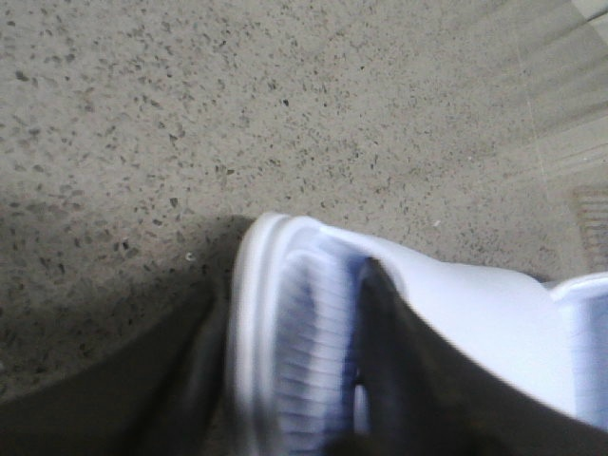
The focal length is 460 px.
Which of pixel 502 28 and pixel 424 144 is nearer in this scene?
pixel 424 144

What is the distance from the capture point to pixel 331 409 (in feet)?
0.460

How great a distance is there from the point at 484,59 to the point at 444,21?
53 mm

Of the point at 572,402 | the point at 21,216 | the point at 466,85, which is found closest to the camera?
the point at 21,216

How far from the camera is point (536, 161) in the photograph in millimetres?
373

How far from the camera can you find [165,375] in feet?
0.250

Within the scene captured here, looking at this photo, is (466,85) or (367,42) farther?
(466,85)

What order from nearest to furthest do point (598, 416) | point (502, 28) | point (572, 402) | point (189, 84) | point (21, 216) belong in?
point (21, 216) → point (189, 84) → point (572, 402) → point (598, 416) → point (502, 28)

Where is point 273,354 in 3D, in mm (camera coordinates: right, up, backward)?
(-9, -40, -126)

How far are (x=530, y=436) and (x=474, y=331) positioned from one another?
12.8 cm

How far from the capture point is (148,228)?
142 mm

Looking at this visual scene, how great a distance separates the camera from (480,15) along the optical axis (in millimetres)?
379

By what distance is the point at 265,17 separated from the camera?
20.4 centimetres

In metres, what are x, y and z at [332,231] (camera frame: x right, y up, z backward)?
(0.009, -0.008, -0.155)

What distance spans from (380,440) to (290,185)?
0.106 metres

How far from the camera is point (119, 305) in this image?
0.427 feet

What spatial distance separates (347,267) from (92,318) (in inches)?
3.02

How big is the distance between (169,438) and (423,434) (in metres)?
0.043

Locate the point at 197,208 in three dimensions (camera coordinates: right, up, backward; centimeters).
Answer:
(-3.6, -0.1, -15.5)

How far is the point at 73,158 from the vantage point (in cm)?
13.3

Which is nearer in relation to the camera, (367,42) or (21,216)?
(21,216)

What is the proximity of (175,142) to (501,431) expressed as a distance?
12.8cm

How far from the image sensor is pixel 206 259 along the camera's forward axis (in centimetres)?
15.2
